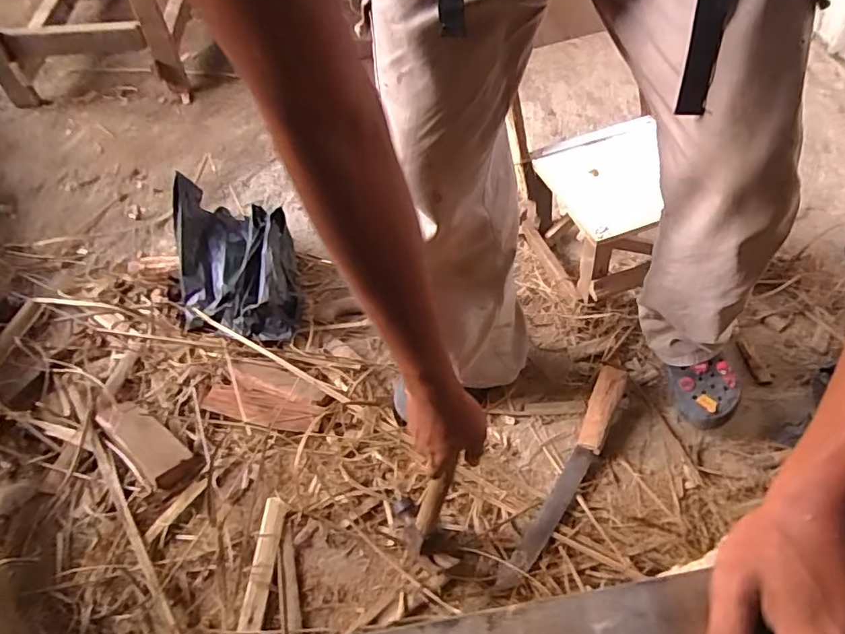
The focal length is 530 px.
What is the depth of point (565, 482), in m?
0.779
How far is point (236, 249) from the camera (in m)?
0.953
